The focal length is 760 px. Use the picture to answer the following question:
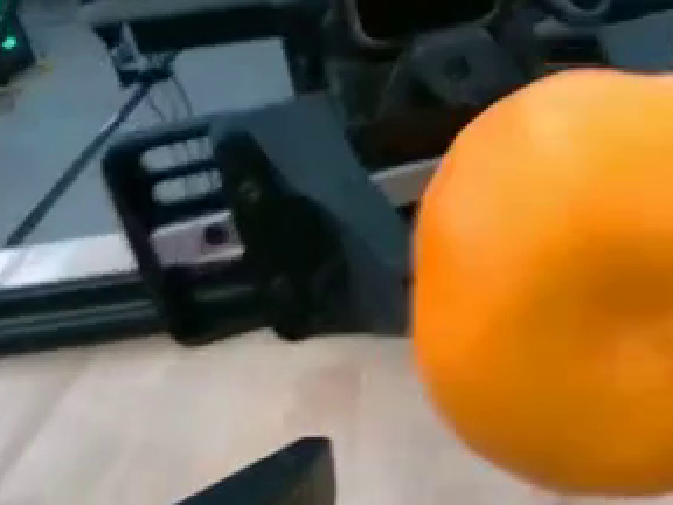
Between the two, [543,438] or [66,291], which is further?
[66,291]

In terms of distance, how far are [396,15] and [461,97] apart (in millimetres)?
26

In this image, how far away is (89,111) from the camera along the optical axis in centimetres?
398.2

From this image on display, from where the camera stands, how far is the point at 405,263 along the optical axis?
5.37 inches

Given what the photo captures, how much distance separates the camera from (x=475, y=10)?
20.8 centimetres

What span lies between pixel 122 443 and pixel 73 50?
4897 mm

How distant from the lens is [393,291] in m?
0.14

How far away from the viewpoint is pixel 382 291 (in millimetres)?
145

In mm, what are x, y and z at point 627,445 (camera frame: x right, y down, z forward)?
(41, 27, 100)

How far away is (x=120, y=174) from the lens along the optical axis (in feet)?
0.68

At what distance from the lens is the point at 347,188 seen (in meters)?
0.16

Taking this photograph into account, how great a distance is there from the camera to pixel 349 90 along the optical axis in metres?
0.22

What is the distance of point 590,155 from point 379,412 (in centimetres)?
39.0

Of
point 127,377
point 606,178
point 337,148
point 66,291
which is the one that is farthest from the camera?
point 66,291

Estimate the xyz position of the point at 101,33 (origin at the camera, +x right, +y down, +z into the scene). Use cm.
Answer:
(-27.6, -26.3, 103.3)

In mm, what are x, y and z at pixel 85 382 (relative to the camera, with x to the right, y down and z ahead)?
(-172, 93, 573)

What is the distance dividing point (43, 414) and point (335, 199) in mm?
452

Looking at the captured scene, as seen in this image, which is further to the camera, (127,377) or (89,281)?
(89,281)

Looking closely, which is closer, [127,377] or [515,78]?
[515,78]

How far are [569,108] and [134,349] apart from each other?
0.53 m

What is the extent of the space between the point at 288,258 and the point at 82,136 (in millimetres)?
3648

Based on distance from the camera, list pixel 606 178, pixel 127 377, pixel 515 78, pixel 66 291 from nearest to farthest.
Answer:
pixel 606 178 < pixel 515 78 < pixel 127 377 < pixel 66 291

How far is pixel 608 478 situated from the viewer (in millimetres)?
103
